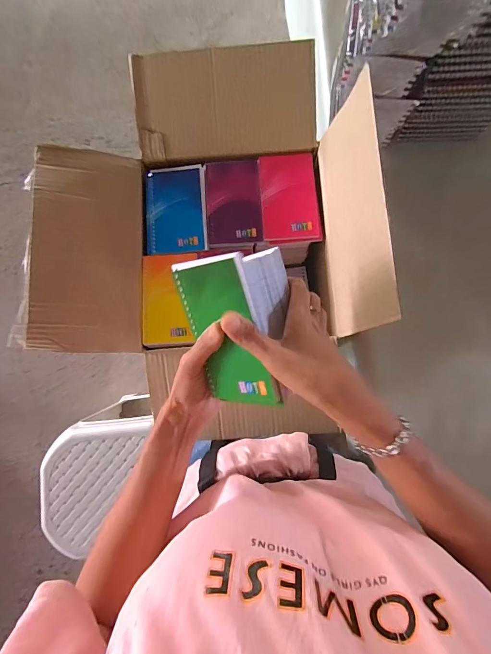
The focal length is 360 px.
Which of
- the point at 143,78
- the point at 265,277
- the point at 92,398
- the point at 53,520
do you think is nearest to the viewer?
the point at 265,277

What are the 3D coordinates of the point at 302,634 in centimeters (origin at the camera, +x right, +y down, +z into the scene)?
(3.0, 16.1, 18.6)

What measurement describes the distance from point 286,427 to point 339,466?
0.106 metres

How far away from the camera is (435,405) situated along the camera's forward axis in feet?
1.666

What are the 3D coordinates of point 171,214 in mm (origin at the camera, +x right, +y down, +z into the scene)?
(-110, -167, 530)

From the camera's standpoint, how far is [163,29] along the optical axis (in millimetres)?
1465

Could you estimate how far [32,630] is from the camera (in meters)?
0.250

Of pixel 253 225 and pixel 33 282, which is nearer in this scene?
pixel 33 282

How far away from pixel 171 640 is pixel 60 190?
489 millimetres

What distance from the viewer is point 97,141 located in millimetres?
1400

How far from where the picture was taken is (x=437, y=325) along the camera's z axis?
52.1 centimetres

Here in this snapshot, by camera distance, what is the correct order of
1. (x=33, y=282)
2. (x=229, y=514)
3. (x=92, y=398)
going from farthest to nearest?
1. (x=92, y=398)
2. (x=33, y=282)
3. (x=229, y=514)

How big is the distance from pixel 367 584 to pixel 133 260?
0.450 meters

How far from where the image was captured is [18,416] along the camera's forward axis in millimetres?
1361

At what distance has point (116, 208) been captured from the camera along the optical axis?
0.492 m

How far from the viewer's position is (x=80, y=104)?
1.483 metres

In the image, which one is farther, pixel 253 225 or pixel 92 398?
pixel 92 398

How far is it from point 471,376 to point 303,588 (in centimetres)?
42.2

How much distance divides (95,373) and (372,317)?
1.179 metres

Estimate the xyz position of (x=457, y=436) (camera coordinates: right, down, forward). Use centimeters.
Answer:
(29.6, 15.3, 49.7)

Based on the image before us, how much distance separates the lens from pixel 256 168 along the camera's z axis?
1.761 feet

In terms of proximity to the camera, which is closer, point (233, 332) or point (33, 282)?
point (233, 332)

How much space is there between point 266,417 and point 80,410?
1043mm
